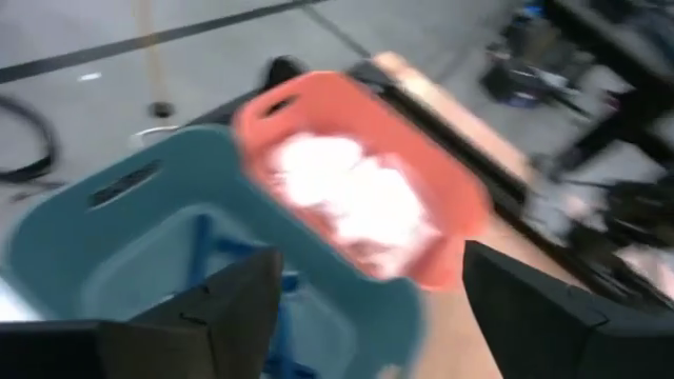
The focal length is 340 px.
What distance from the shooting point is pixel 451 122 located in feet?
1.60

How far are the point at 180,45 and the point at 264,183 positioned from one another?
1.66 metres

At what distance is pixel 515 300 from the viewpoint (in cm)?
7.8

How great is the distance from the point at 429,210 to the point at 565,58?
3232 mm

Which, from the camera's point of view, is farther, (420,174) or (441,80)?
(441,80)

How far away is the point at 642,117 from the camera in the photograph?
25.22 inches

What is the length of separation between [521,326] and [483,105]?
261.6 centimetres

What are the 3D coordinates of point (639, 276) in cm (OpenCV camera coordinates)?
(36.9, 10.2, 41.5)

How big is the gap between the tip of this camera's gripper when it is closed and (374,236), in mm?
159

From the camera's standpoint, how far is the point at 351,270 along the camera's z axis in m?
0.24

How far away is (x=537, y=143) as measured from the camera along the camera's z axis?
2.36m

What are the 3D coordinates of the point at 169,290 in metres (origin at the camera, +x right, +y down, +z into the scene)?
(-0.116, 0.066, 0.229)

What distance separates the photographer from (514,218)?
16.30 inches

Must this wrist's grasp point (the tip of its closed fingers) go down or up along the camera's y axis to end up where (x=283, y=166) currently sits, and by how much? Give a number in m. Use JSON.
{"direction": "up", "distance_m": 0.041}

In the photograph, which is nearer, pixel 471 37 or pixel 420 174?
pixel 420 174

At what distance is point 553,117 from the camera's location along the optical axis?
2705 mm

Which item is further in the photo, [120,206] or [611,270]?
[611,270]

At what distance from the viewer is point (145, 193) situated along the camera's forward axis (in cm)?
21.9

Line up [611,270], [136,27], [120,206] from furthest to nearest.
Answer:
1. [136,27]
2. [611,270]
3. [120,206]

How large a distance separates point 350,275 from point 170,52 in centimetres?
167.4

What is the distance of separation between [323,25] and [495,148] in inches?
79.65

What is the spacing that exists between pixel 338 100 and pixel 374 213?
11.5cm

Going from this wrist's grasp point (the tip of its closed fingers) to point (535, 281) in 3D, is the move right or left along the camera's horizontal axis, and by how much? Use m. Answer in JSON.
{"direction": "right", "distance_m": 0.034}

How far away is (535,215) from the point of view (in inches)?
16.38

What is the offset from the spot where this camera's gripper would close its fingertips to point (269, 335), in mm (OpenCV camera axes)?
(-29, 19, -19)

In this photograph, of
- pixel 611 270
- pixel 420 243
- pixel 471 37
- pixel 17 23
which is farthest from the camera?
pixel 471 37

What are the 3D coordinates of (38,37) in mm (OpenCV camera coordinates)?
(-1174, -607, 1317)
